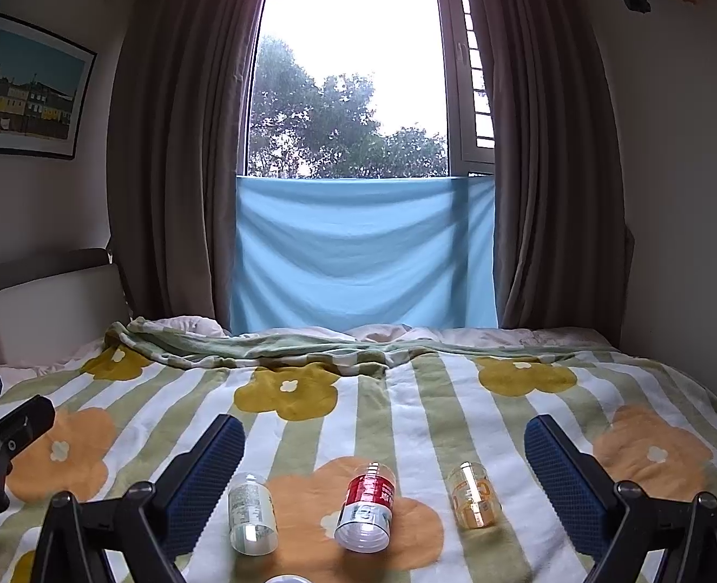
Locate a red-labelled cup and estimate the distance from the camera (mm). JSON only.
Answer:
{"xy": [367, 507], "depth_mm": 331}

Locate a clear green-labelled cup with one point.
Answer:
(251, 513)

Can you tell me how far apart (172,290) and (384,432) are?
961 mm

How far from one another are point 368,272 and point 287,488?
975 millimetres

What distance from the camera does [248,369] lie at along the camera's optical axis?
2.734 ft

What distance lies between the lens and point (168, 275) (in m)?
1.10

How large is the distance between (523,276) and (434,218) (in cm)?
42.3

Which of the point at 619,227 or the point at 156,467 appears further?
the point at 619,227

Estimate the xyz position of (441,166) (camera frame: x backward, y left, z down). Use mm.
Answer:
(-1308, -339, -532)

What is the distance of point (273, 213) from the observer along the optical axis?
51.14 inches

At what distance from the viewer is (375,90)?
1.25 meters

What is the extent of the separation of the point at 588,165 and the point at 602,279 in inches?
18.39

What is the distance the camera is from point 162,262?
112.5 centimetres

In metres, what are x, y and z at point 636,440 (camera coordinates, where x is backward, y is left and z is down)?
(-0.409, -0.518, 0.267)

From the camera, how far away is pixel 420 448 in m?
0.53

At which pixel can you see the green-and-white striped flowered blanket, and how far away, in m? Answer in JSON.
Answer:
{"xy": [436, 404], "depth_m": 0.640}

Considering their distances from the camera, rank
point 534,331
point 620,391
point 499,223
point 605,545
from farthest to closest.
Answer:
1. point 499,223
2. point 534,331
3. point 620,391
4. point 605,545

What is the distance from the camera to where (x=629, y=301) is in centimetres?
100.2

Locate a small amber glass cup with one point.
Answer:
(474,496)

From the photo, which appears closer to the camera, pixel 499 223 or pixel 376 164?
pixel 499 223

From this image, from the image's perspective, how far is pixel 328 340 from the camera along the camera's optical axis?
0.94m
